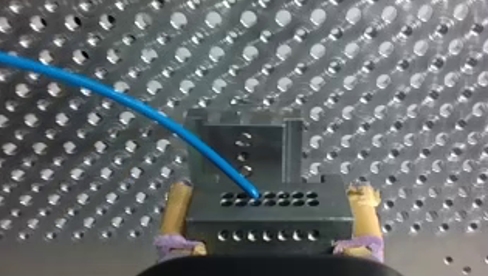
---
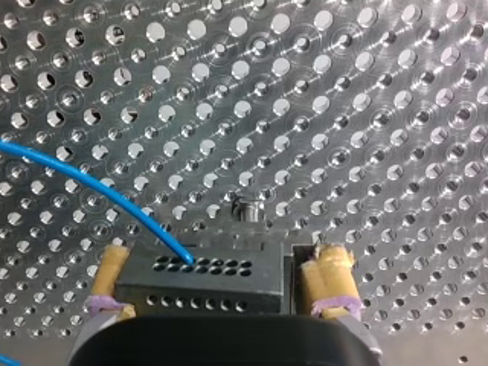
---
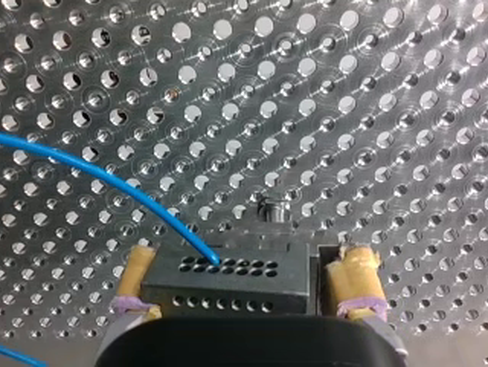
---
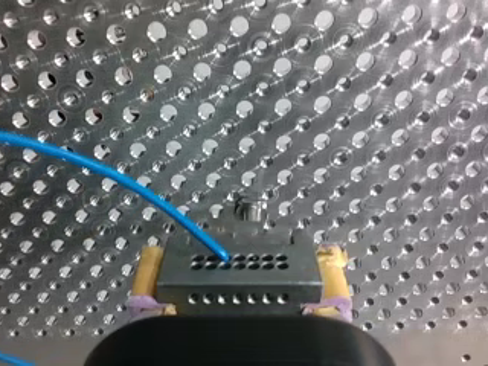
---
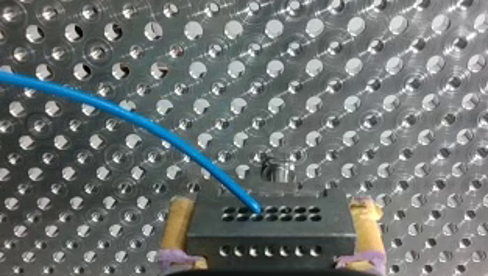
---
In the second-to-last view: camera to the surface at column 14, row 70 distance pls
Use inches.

about 9.2 inches

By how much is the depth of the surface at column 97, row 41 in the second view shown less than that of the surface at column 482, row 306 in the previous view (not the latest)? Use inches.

2.7 inches

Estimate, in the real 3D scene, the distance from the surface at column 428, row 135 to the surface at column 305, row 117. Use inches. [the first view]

about 3.2 inches

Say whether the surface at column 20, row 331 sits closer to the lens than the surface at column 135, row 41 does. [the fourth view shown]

no

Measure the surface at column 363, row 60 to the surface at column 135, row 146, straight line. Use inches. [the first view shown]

about 6.1 inches

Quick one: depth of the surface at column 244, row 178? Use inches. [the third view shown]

about 10.1 inches

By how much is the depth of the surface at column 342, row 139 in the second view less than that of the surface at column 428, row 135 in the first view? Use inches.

1.9 inches

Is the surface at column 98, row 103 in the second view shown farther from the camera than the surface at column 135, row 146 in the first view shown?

no

